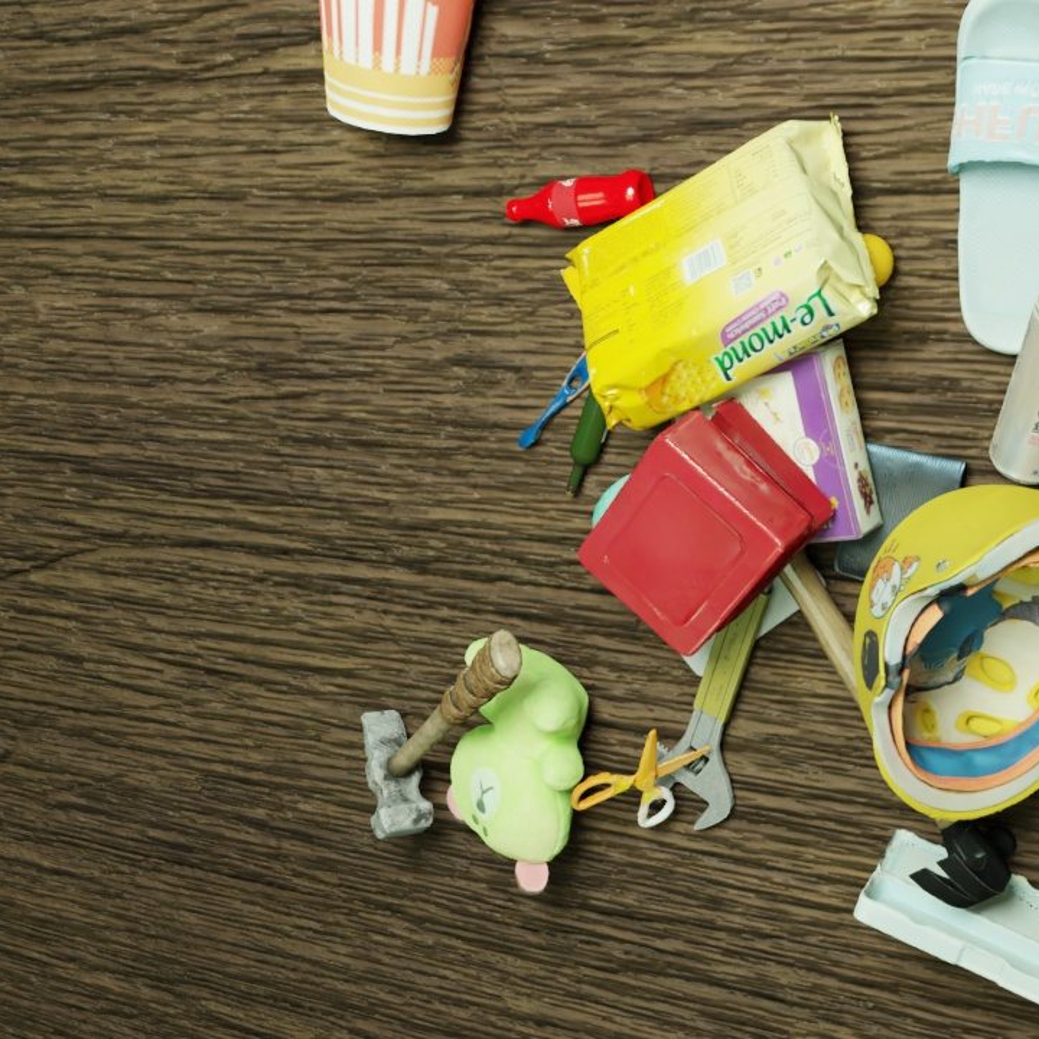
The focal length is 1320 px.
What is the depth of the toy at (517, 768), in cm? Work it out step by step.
Opposite edges: (568, 671), (486, 844)
Physical size across the view ≈ 16.8 cm
Size in pixels = √((568 − 486)² + (844 − 671)²) = 191 px
Distance = focal length × physical size ÷ size in pixels = 1320 × 16.8 ÷ 191 = 116.1 cm
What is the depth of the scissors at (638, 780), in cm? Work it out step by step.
Opposite edges: (573, 808), (710, 748)
Physical size across the view ≈ 12.6 cm
Size in pixels = √((710 − 573)² + (808 − 748)²) = 150 px
Distance = focal length × physical size ÷ size in pixels = 1320 × 12.6 ÷ 150 = 110.9 cm
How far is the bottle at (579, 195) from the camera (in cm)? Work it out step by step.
Opposite edges: (505, 212), (654, 191)
Physical size across the view ≈ 11.6 cm
Size in pixels = √((654 − 505)² + (212 − 191)²) = 150 px
Distance = focal length × physical size ÷ size in pixels = 1320 × 11.6 ÷ 150 = 102.1 cm
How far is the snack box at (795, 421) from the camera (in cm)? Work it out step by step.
Opposite edges: (778, 366), (861, 537)
Physical size across the view ≈ 14.4 cm
Size in pixels = √((861 − 778)² + (537 − 366)²) = 190 px
Distance = focal length × physical size ÷ size in pixels = 1320 × 14.4 ÷ 190 = 100.0 cm
